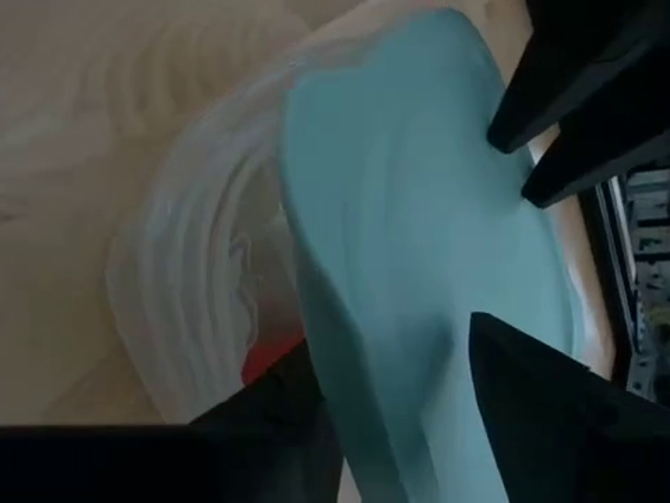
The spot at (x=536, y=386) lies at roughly 7 cm from the camera.
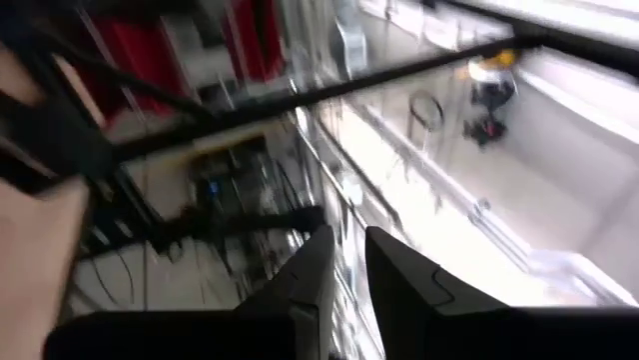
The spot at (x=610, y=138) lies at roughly 200 cm from the camera.
